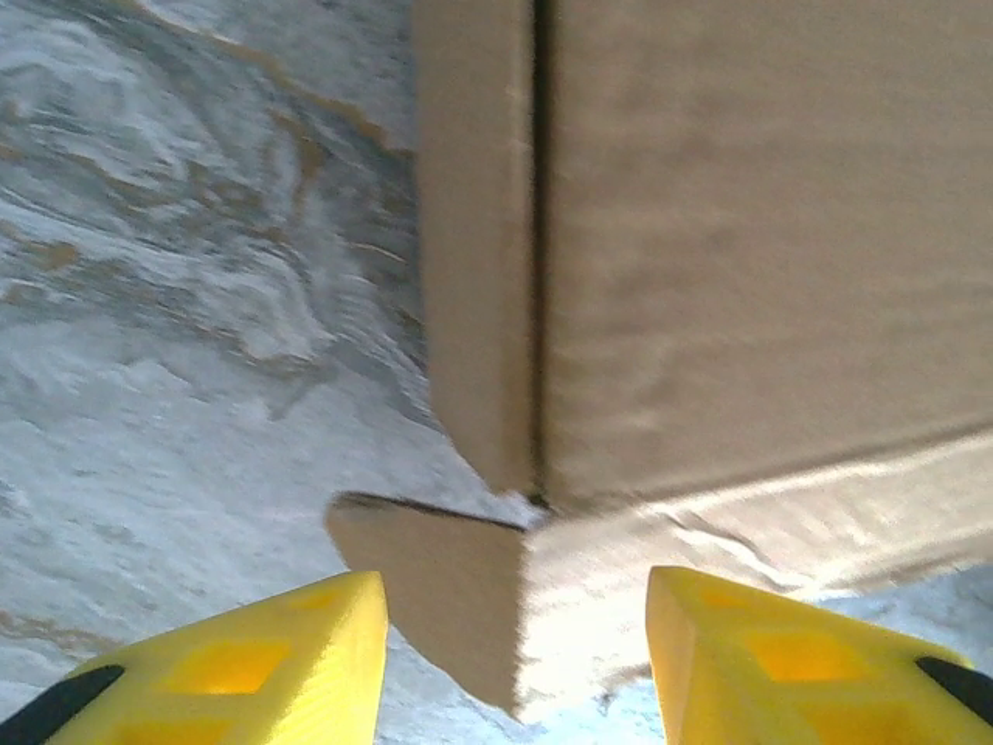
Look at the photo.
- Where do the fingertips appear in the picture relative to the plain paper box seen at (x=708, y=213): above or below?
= below
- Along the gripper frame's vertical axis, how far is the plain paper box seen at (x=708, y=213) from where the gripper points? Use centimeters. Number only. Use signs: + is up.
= 5.5
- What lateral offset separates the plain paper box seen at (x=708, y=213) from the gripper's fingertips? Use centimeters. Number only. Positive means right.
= 2.8
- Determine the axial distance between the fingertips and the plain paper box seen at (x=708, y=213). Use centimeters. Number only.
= 2.2
